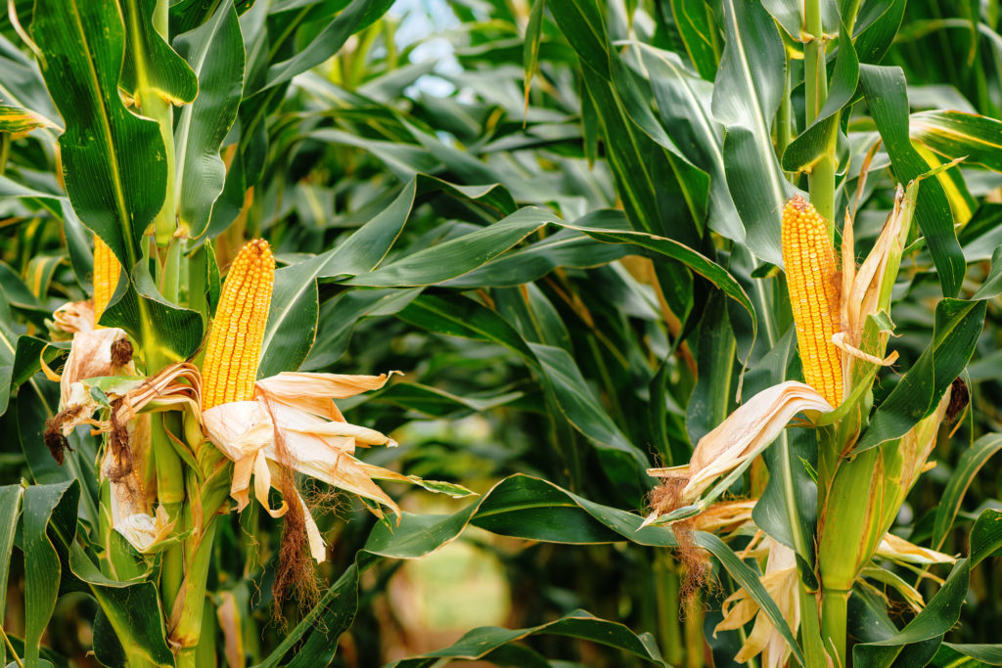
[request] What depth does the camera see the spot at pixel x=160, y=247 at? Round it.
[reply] approximately 91 cm
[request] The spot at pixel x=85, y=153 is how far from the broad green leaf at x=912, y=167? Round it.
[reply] approximately 66 cm
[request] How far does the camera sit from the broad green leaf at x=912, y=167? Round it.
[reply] approximately 89 cm
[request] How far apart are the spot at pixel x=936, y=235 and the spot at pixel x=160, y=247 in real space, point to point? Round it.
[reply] approximately 66 cm
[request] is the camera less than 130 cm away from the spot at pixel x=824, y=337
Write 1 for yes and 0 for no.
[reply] 1
